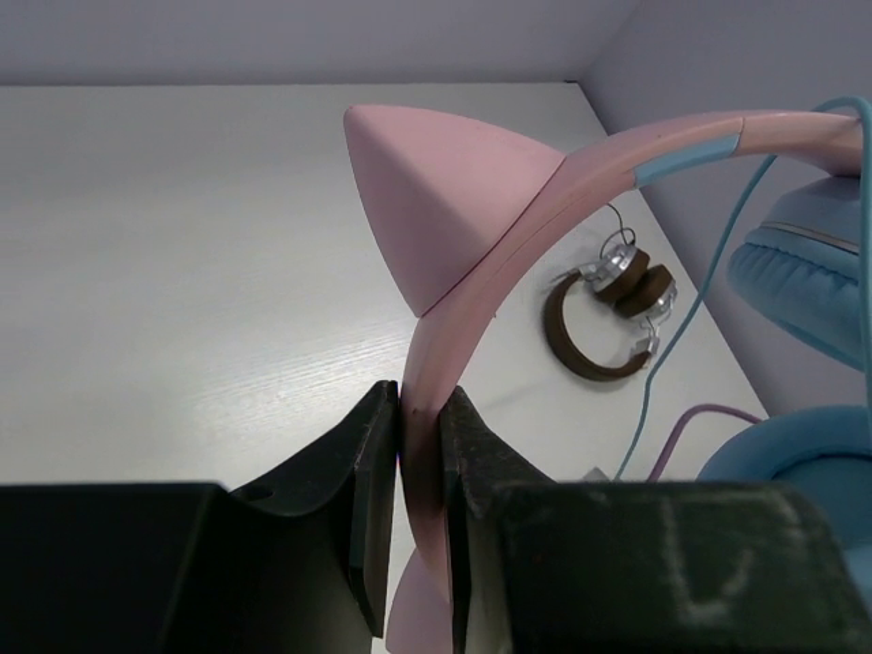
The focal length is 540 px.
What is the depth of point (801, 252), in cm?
12.6
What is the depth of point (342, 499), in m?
0.071
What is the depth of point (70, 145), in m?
0.504
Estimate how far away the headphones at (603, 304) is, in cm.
68.8
